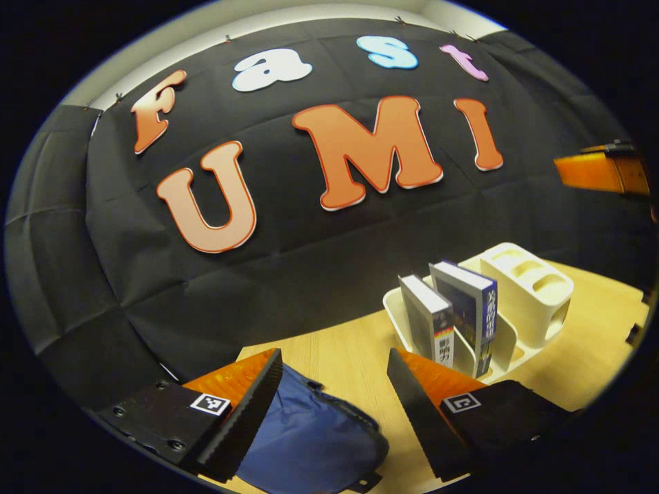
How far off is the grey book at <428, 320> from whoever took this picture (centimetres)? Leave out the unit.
26.7
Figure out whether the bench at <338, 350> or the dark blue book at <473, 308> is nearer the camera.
dark blue book
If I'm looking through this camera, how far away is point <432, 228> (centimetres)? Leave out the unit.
60.3
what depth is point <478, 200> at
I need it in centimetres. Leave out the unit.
58.9
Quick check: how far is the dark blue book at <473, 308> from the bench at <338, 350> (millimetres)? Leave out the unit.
422
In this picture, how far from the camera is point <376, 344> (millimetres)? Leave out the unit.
541
